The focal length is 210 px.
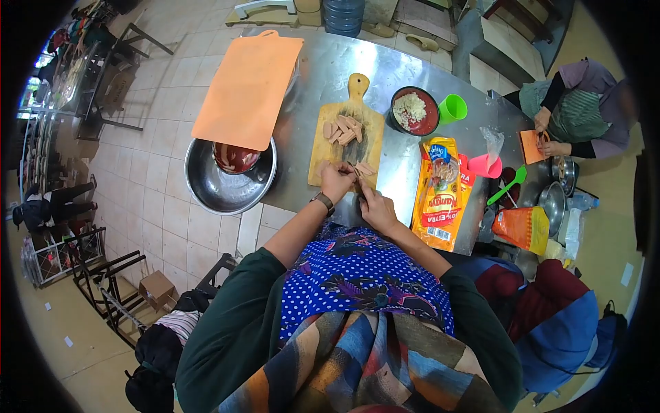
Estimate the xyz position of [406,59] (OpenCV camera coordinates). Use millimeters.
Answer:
(255, -478, 545)

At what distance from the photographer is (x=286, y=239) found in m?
0.38

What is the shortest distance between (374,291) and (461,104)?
1.836 feet

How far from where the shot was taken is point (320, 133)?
0.56 metres

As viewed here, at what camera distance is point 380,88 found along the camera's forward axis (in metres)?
0.56

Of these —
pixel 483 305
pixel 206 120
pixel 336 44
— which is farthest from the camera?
pixel 336 44

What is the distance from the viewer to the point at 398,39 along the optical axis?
1.21 m

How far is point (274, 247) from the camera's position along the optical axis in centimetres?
37.3

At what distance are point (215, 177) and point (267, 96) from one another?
0.28 meters

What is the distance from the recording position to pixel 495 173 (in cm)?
47.3

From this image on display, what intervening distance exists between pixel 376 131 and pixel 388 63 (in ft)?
0.83

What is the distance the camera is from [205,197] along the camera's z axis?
512 mm

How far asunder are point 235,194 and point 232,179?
4.5cm

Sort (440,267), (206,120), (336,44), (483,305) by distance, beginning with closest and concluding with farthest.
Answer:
(483,305) < (440,267) < (206,120) < (336,44)

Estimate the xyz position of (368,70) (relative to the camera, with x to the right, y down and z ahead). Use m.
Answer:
(0.121, -0.416, 0.557)

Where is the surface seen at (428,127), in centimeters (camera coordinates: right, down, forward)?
(28.5, -22.2, 53.4)

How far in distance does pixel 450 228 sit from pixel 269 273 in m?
0.54

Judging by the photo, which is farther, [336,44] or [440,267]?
[336,44]

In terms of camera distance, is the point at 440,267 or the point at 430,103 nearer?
the point at 440,267

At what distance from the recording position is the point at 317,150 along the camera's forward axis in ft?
1.84

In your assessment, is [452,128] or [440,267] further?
[452,128]

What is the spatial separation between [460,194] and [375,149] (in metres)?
0.31

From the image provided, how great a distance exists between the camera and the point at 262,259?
13.54 inches
